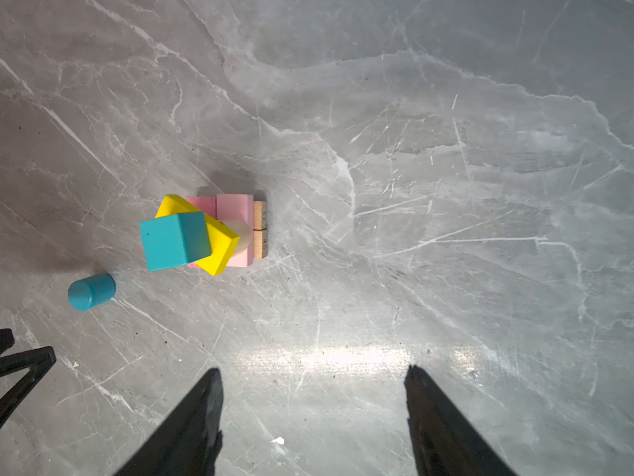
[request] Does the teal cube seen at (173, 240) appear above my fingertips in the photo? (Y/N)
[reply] Y
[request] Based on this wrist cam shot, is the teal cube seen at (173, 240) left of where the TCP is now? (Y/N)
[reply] Y
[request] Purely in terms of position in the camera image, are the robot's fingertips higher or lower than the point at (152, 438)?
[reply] higher
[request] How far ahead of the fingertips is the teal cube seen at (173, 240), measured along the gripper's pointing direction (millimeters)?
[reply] 94 millimeters
